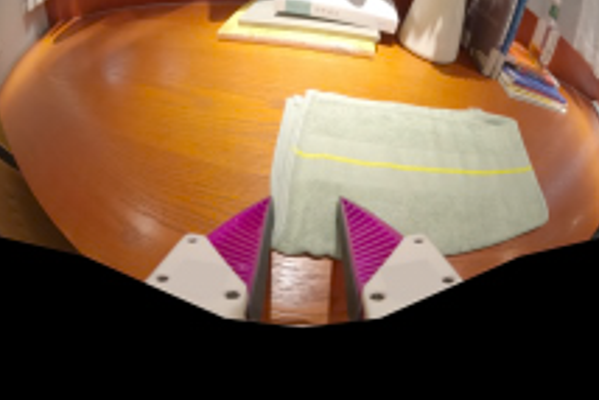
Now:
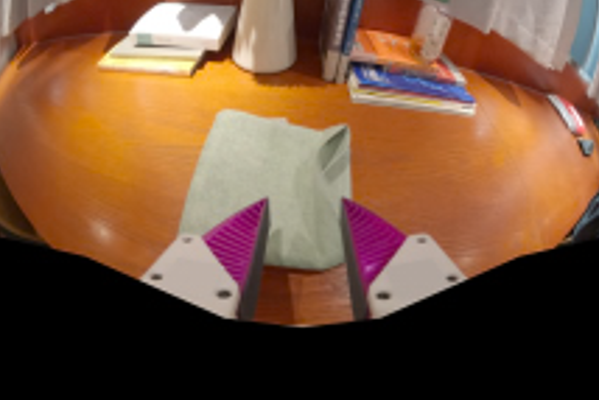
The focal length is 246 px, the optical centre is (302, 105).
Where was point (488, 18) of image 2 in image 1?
[575, 35]
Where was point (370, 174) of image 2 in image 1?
[540, 157]
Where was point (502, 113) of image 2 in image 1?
[575, 114]
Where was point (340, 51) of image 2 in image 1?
[500, 51]
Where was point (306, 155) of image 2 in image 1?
[516, 141]
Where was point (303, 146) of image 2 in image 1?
[511, 134]
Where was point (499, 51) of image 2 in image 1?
[569, 61]
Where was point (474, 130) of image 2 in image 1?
[568, 126]
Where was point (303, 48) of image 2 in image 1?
hidden
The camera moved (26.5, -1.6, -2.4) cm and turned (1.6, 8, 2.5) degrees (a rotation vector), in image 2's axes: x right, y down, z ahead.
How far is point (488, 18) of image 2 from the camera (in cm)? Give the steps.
In image 1: (575, 35)
Lens distortion: too large to triangulate
Depth ≈ 38.4 cm
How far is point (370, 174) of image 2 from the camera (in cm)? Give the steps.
In image 1: (540, 157)
Lens distortion: too large to triangulate
Depth ≈ 31.1 cm
